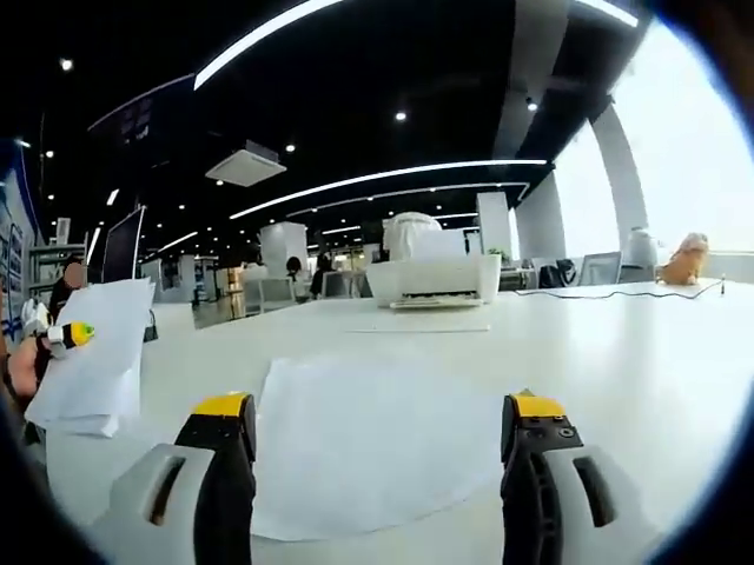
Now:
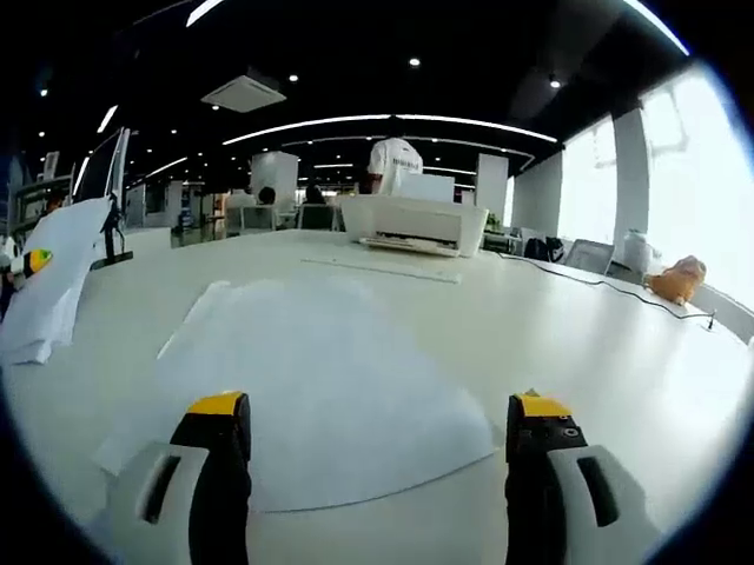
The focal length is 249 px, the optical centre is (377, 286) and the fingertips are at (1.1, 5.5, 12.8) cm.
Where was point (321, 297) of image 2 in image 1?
[379, 363]
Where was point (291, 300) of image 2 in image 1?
[356, 370]
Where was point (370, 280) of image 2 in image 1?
[414, 342]
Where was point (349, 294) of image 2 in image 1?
[398, 357]
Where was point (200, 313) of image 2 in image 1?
[275, 391]
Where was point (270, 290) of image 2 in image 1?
[332, 362]
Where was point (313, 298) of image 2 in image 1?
[374, 365]
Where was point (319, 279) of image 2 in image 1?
[368, 347]
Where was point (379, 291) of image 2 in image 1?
[426, 350]
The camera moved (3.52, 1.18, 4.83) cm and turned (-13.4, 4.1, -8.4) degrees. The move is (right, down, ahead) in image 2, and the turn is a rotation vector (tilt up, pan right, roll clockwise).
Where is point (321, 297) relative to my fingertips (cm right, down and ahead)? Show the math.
In image 1: (379, 363)
Lens distortion: small
Without the rotation = (379, 363) rotated by (13.4, -4.1, 8.4) degrees = (355, 301)
Disparity in x = 355 - 321 = 34 px
Pixels from centre = 355 - 377 = -22 px
Depth = (focal length * move right - pixels from centre * move ahead) / disparity = (249 * 3.52 - (-22) * 4.83) / 34 = (876.48 - (-106.26)) / 34 = 982.74 / 34 = 28.9 cm
Right of the camera: about -6.7 cm
Down from the camera: about 1.3 cm
Offset = (right, down, depth) - fingertips = (-6.7, 1.3, 28.9) - (1.1, 5.5, 12.8) = (-7.8, -4.2, 16.1) cm
Between the fingers? no
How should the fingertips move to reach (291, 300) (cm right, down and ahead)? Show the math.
In image 1: (356, 370)
Lens distortion: small
Without the rotation = (356, 370) rotated by (13.4, -4.1, 8.4) degrees = (332, 304)
Disparity in x = 332 - 291 = 41 px
Pixels from centre = 332 - 377 = -45 px
Depth = (focal length * move right - pixels from centre * move ahead) / disparity = (249 * 3.52 - (-45) * 4.83) / 41 = (876.48 - (-217.35)) / 41 = 1093.83 / 41 = 26.7 cm
Right of the camera: about -9.6 cm
Down from the camera: about 1.6 cm
Offset = (right, down, depth) - fingertips = (-9.6, 1.6, 26.7) - (1.1, 5.5, 12.8) = (-10.7, -3.9, 13.9) cm
Between the fingers? no
